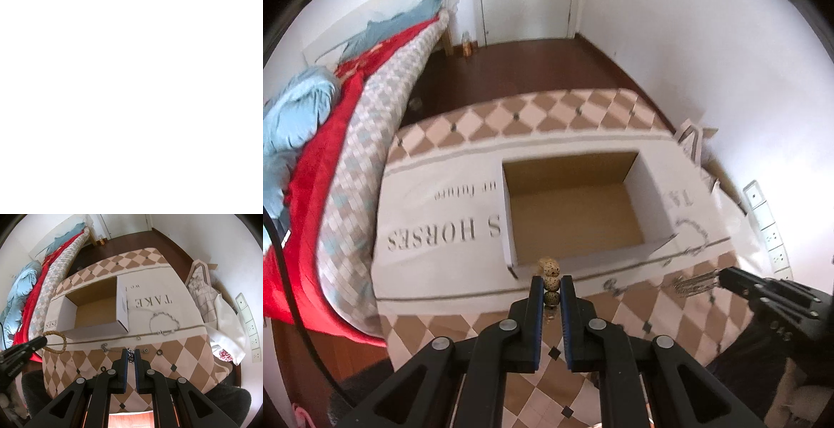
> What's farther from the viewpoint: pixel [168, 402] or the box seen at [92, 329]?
the box seen at [92, 329]
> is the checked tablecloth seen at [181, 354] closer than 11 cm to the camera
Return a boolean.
false
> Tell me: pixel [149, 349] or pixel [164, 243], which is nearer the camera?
pixel [149, 349]
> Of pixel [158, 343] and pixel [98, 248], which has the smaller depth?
pixel [158, 343]
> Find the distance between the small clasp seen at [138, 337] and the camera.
about 23 cm
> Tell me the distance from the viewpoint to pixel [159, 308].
about 25 cm
